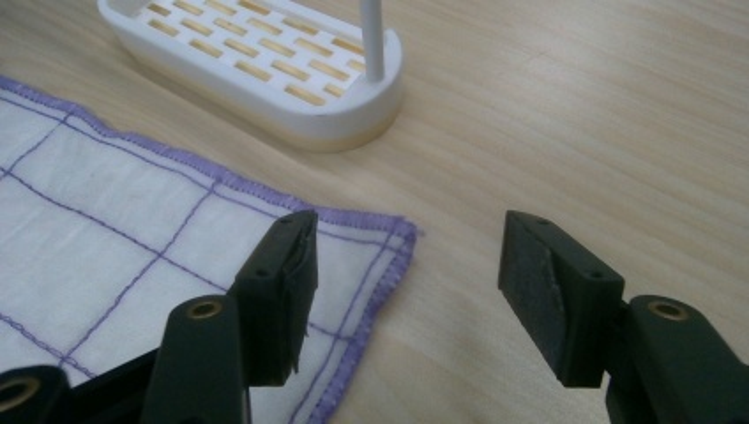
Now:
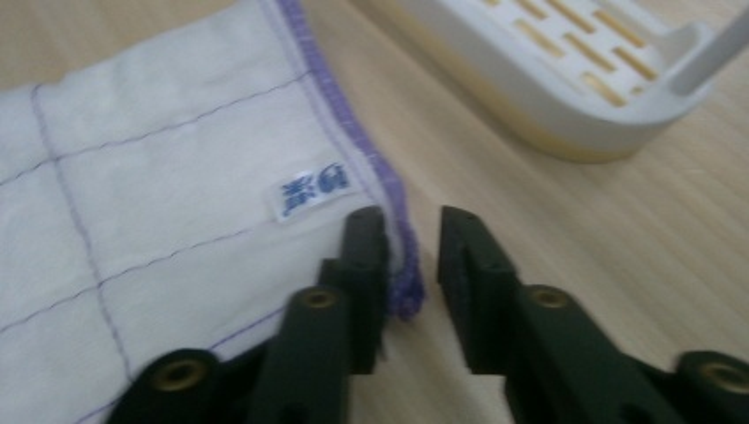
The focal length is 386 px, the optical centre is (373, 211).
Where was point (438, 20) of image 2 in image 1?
[204, 79]
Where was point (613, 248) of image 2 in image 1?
[375, 206]
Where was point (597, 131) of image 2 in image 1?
[325, 124]
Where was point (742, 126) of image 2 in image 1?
[463, 91]
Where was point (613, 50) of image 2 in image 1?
[346, 64]
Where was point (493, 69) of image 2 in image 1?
[248, 102]
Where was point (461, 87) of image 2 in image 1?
[246, 122]
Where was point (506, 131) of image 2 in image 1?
[283, 145]
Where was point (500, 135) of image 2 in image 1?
[279, 148]
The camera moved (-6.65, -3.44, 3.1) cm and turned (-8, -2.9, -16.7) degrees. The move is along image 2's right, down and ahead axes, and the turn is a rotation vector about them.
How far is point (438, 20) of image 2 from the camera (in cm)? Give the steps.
In image 1: (204, 79)
Lens distortion: small
Corrected for the turn = (204, 79) rotated by (8, 2.9, 16.7) degrees = (271, -24)
Shift in x = 271 - 438 = -167 px
Pixels from centre = 271 - 373 = -102 px
Depth = (focal length * move right - pixels from centre * move ahead) / shift = (386 * (-6.65) - (-102) * 3.1) / (-167) = (-2566.9 - (-316.2)) / (-167) = -2250.7 / (-167) = 13.5 cm
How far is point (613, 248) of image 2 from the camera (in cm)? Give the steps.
In image 1: (375, 206)
Lens distortion: small
Corrected for the turn = (375, 206) rotated by (8, 2.9, 16.7) degrees = (404, 156)
Shift in x = 404 - 613 = -209 px
Pixels from centre = 404 - 373 = 31 px
Depth = (focal length * move right - pixels from centre * move ahead) / shift = (386 * (-6.65) - 31 * 3.1) / (-209) = (-2566.9 - 96.1) / (-209) = -2663 / (-209) = 12.7 cm
